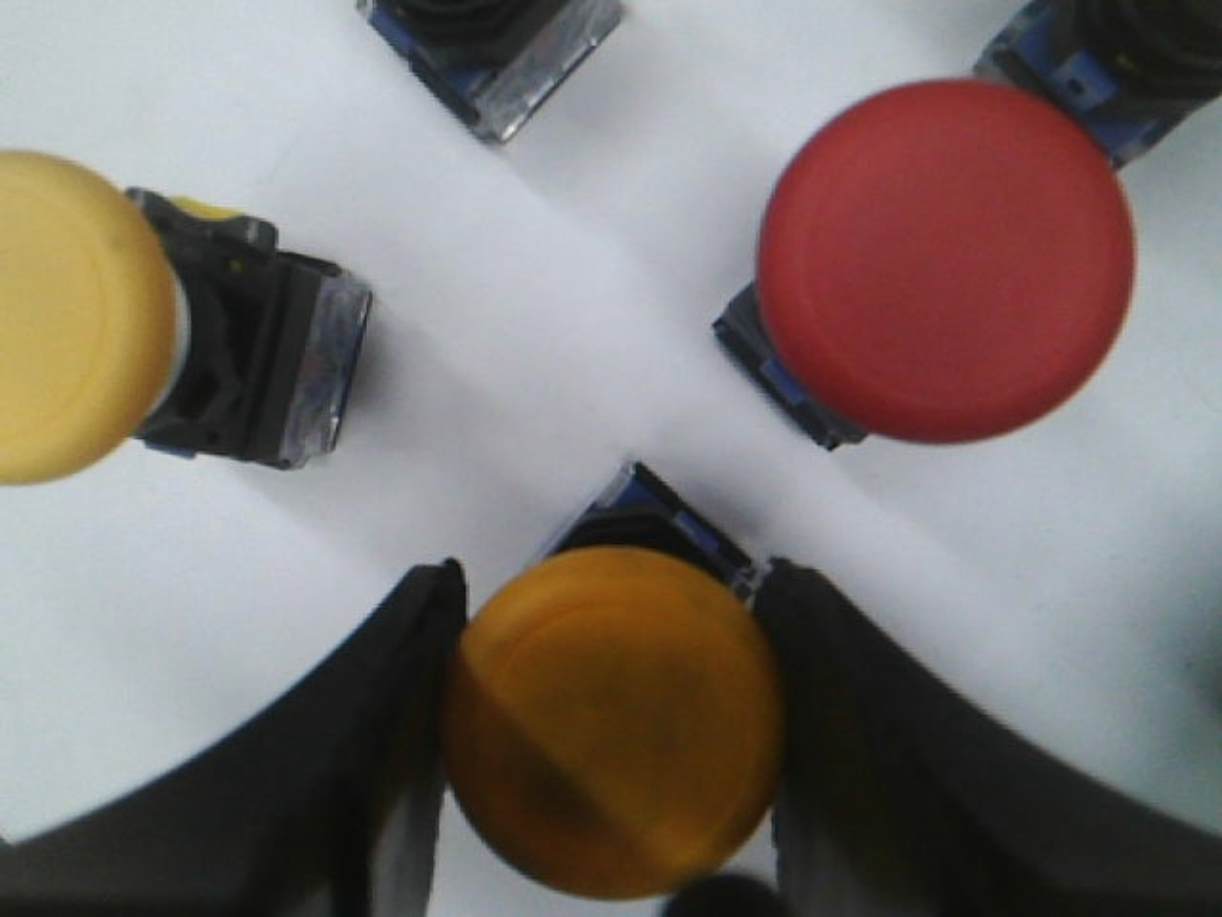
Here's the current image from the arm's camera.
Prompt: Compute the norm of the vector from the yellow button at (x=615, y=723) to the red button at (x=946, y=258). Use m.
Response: 0.060 m

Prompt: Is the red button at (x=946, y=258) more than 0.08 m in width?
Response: No

